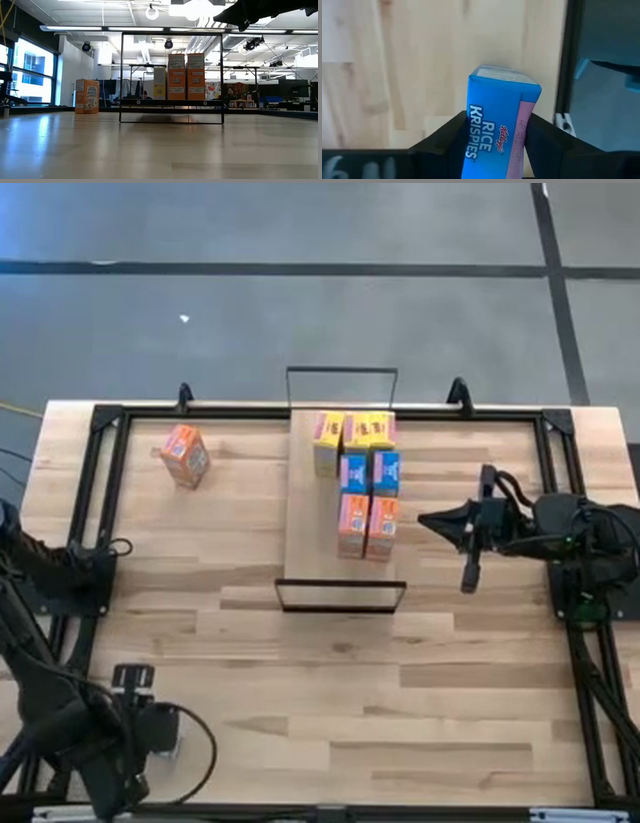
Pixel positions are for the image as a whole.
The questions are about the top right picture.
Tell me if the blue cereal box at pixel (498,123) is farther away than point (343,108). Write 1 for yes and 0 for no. 0
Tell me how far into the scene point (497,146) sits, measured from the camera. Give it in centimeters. 9.6 cm.
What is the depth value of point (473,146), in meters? 0.096 m.
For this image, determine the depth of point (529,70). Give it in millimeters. 221 mm.
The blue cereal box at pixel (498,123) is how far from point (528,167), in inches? 8.1 in.
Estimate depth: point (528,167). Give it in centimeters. 25.8 cm.
